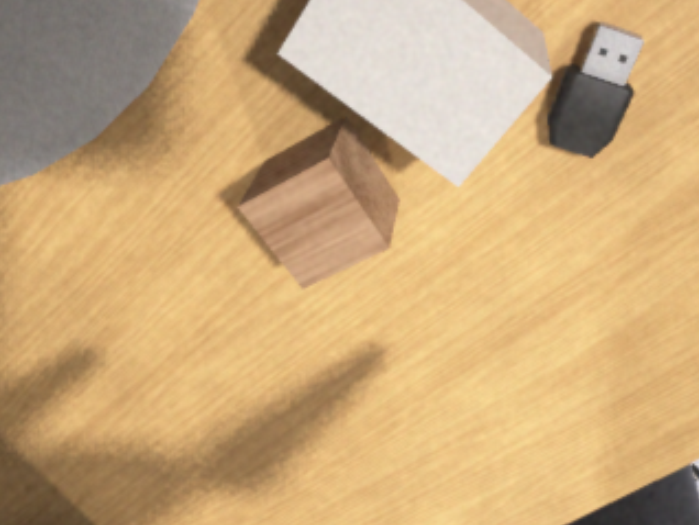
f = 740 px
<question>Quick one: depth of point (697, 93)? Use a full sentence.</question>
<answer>The picture puts point (697, 93) at a depth of 190 mm.</answer>
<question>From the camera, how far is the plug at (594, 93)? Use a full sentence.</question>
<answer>The estimated depth of the plug at (594, 93) from the camera is 187 mm.</answer>
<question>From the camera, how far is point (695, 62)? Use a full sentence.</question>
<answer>The depth of point (695, 62) is 187 mm.</answer>
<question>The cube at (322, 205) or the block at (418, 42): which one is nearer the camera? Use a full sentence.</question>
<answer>Between the cube at (322, 205) and the block at (418, 42), the lens is nearest to the block.</answer>
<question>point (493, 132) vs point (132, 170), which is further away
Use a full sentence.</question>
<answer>Depth comparison of point (493, 132) and point (132, 170): the farther is point (132, 170).</answer>
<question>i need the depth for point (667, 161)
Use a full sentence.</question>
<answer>The distance from the camera to point (667, 161) comes out to 201 mm.</answer>
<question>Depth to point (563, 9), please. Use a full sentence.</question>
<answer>The z-distance from the camera to point (563, 9) is 186 mm.</answer>
